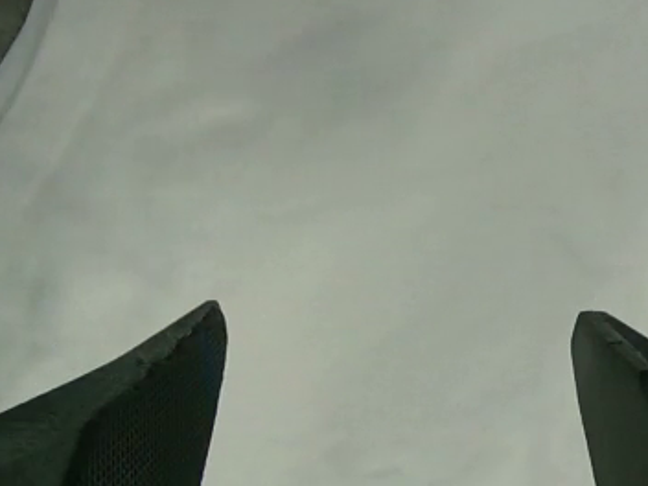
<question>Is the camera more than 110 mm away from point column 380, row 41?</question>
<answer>Yep</answer>
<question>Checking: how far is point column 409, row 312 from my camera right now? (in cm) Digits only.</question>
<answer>31.0</answer>
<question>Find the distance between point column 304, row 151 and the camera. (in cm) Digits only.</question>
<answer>27.1</answer>
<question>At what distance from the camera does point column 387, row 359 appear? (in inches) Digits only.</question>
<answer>12.5</answer>
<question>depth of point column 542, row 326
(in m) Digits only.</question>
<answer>0.331</answer>
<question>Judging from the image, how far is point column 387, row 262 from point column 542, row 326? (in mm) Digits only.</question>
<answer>89</answer>
